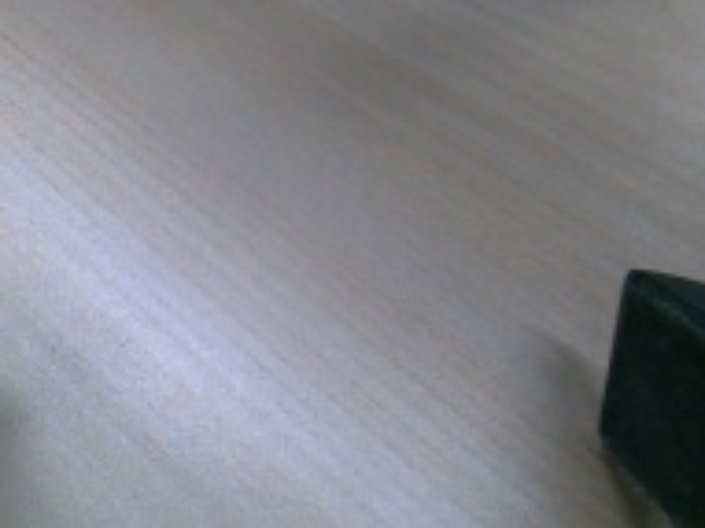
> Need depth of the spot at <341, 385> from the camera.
Its depth is about 10.6 cm.
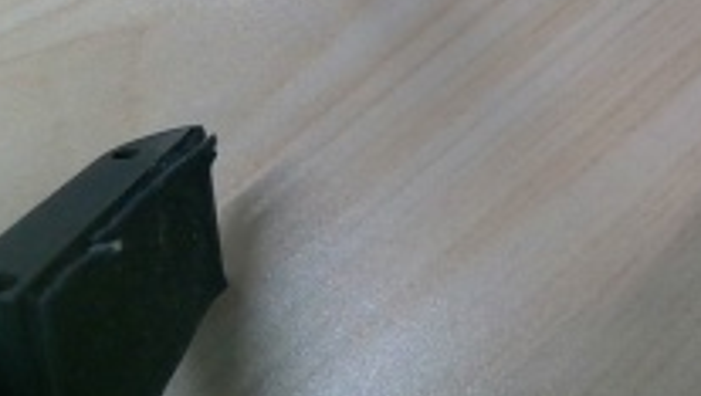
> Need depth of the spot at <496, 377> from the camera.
Its depth is about 9.7 cm.
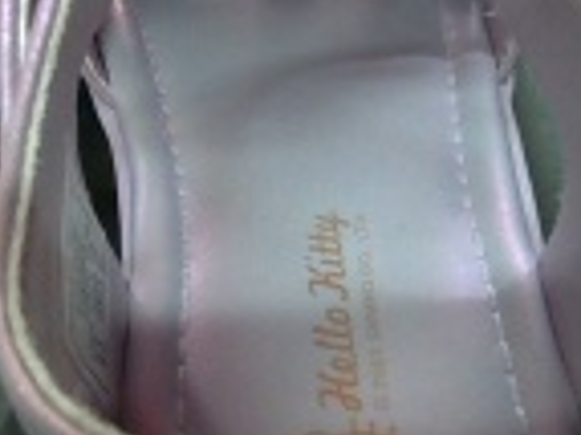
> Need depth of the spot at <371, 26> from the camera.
Its depth is about 13.3 cm.
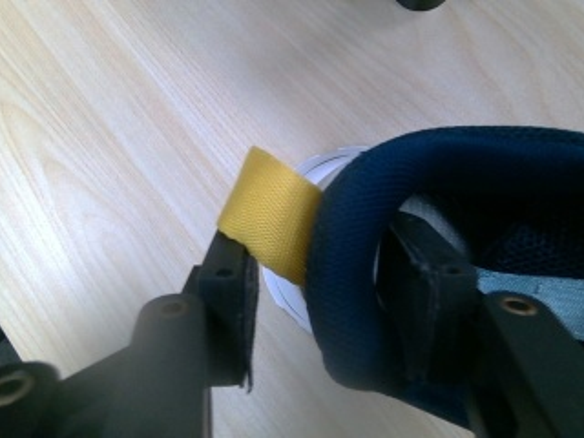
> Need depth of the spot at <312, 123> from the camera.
Its depth is about 17.7 cm.
